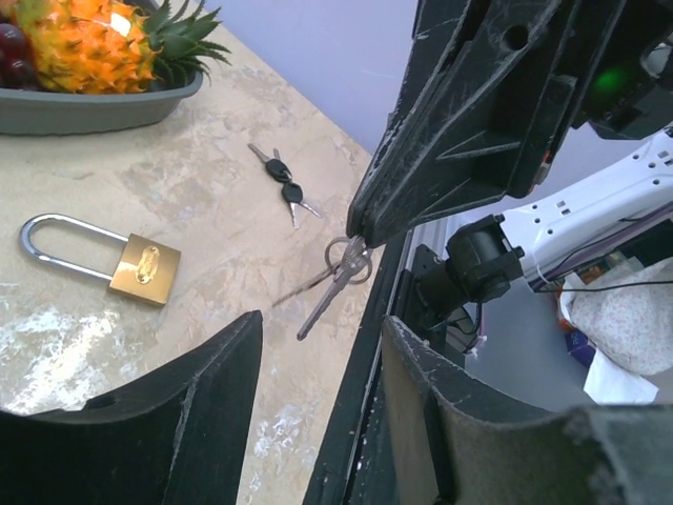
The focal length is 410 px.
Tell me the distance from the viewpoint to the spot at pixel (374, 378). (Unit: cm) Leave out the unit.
45.0

